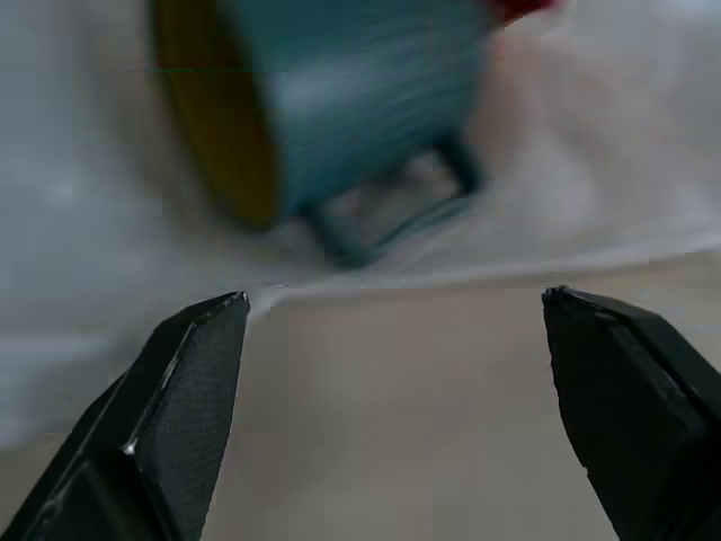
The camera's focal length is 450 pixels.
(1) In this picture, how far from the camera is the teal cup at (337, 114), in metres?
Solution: 0.123
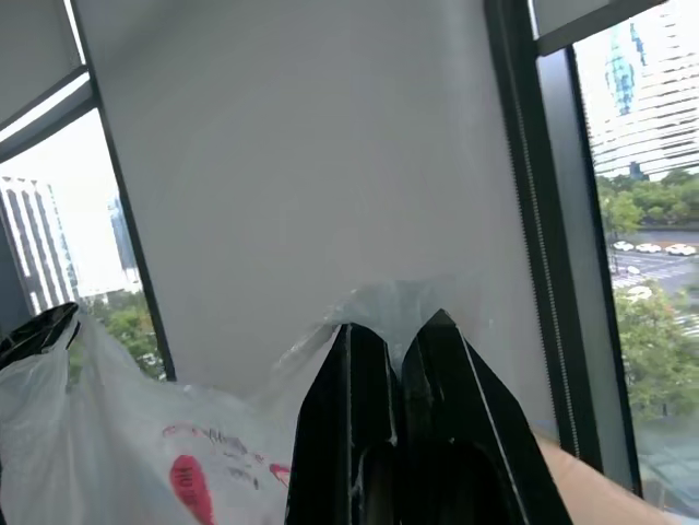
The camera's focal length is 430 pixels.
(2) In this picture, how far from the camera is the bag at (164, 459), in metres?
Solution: 0.231
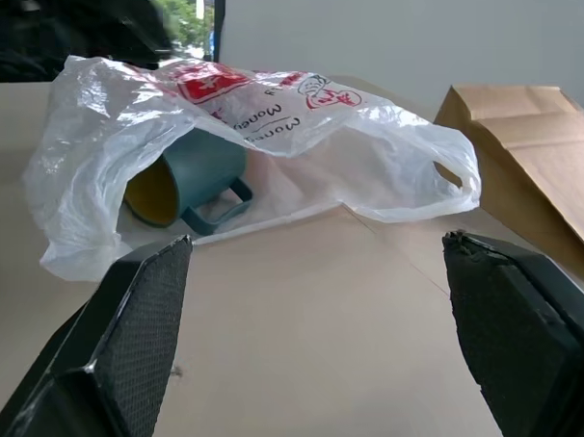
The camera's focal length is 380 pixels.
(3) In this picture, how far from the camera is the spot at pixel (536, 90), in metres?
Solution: 0.489
